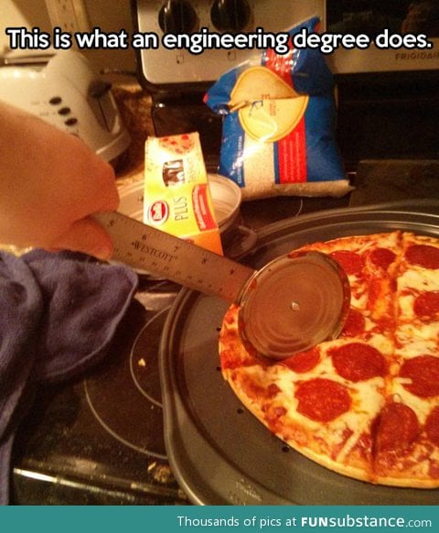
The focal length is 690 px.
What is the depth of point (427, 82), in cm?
74.9
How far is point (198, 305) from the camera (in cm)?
63.7
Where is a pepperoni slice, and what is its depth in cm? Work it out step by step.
Pixel: (322, 399)
Edges: (295, 397), (351, 402)
Size in pixels = sqrt((351 - 295)^2 + (402 - 397)^2) = 56 px
True size ≈ 4.5 cm
Depth = focal length * true size / size in pixels = 690 * 4.5 / 56 = 55.4 cm
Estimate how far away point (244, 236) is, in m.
0.691
